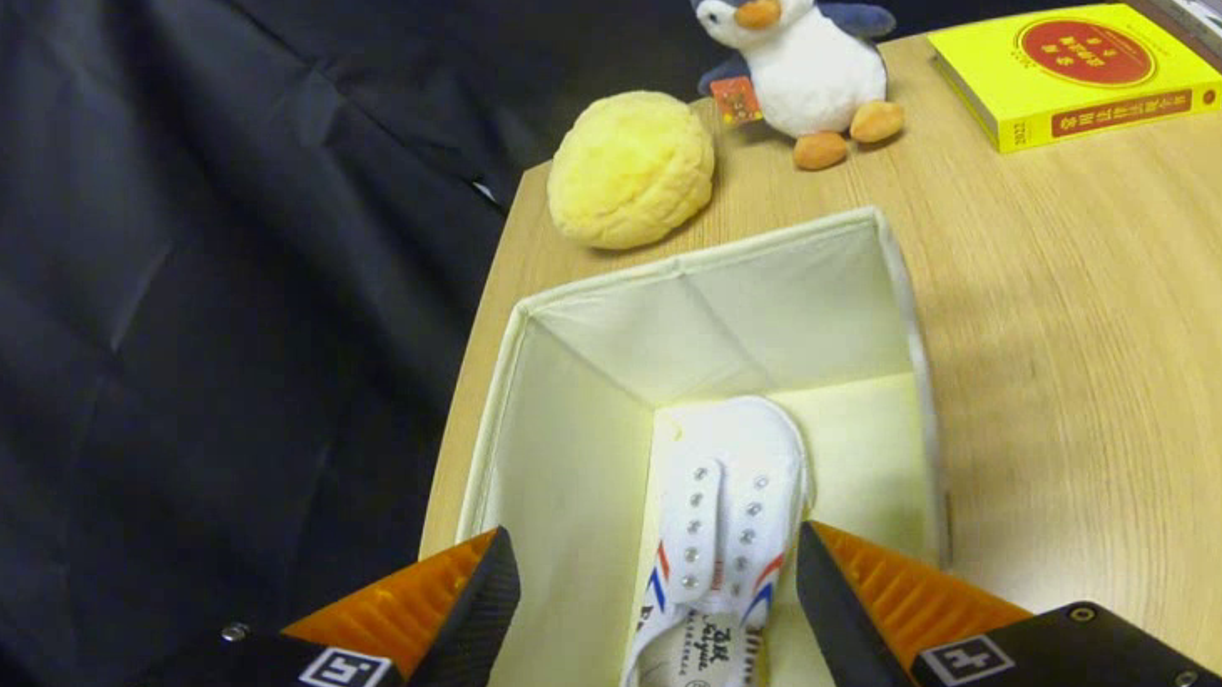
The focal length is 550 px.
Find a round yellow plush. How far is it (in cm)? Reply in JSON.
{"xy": [632, 169], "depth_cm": 44.0}
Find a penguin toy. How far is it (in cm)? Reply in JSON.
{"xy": [791, 57], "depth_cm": 39.4}
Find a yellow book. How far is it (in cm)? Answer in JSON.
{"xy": [1075, 77], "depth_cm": 31.6}
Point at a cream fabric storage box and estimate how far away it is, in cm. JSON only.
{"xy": [567, 361], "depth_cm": 31.9}
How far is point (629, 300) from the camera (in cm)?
27.9
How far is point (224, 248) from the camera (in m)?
0.65
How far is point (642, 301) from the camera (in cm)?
28.0
